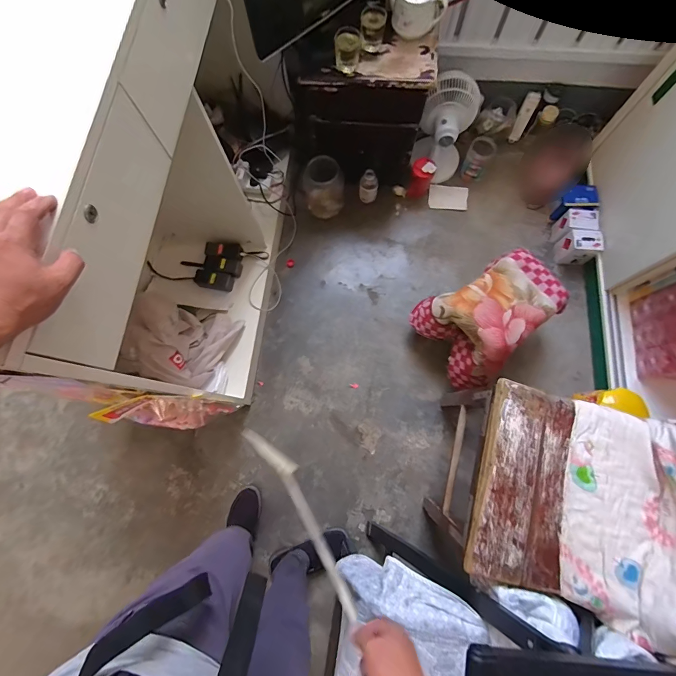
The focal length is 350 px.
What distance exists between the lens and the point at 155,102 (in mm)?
570

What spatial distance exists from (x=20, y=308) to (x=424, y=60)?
121.1 cm

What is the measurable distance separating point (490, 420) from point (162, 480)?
1.135m

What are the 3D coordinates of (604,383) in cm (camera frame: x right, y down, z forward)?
(95.5, 16.2, 124.6)

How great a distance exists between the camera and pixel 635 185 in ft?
3.969

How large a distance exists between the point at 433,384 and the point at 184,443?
0.940 meters

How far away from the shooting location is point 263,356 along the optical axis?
1.357 m

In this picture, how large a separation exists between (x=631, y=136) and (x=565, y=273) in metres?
0.503

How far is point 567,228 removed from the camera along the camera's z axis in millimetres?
1370

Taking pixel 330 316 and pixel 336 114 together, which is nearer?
pixel 336 114

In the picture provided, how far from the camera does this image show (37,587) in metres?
1.232

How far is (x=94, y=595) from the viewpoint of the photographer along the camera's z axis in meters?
1.199

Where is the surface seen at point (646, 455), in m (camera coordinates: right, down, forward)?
(0.702, 0.267, 0.789)

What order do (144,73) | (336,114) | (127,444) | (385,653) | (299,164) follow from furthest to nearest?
(299,164), (127,444), (336,114), (144,73), (385,653)

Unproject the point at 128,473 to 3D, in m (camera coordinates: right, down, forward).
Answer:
(-0.766, 0.497, 1.269)

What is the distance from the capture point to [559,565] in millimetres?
755

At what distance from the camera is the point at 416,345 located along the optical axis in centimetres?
131.0

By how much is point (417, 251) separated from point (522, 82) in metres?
0.763

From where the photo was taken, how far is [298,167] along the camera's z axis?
4.735ft

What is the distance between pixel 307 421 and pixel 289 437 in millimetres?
87

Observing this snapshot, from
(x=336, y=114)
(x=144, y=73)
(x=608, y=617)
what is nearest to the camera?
(x=144, y=73)

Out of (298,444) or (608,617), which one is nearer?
(608,617)
